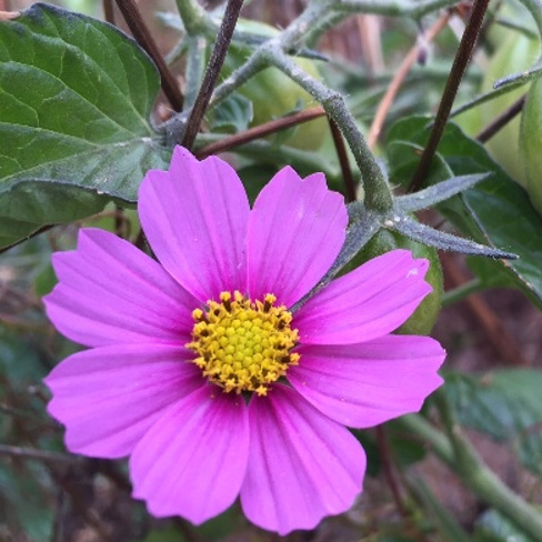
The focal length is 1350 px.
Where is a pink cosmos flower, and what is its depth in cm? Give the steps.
Pixel: (234, 348)
Edges: (58, 288), (418, 408)
Span in pixels = sqrt((418 - 58)^2 + (408 - 288)^2) = 379 px
Physical span: about 6.7 cm
Depth = focal length * physical span / span in pixels = 1350 * 6.7 / 379 = 23.9 cm
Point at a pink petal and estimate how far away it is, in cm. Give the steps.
Pixel: (118, 394)
Edges: (59, 420), (192, 364)
Span in pixels = sqrt((192 - 59)^2 + (420 - 364)^2) = 144 px
Physical span: about 2.4 cm
Depth = focal length * physical span / span in pixels = 1350 * 2.4 / 144 = 22.5 cm
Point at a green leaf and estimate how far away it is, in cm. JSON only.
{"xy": [489, 210], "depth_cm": 27.7}
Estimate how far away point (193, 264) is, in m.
0.241
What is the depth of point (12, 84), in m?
0.249
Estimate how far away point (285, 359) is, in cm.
25.0
